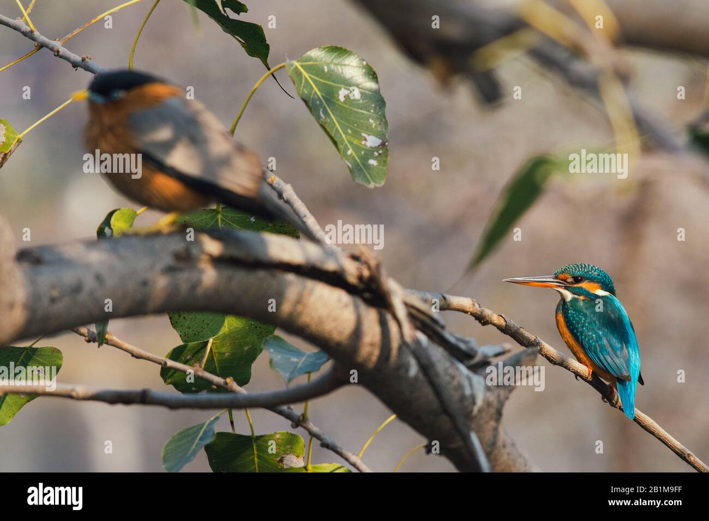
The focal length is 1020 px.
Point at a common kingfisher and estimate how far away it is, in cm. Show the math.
Location: (595, 327)
Endpoints: (560, 268), (635, 416)
Size in the image = √((635 - 560)² + (416 - 268)²) = 166 px
Actual size ≈ 13.5 cm
Depth = focal length · actual size / size in the image = 1020 · 13.5 / 166 = 83.0 cm
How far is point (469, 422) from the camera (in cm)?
55.0
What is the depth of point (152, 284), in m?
0.480
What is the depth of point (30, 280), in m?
0.461
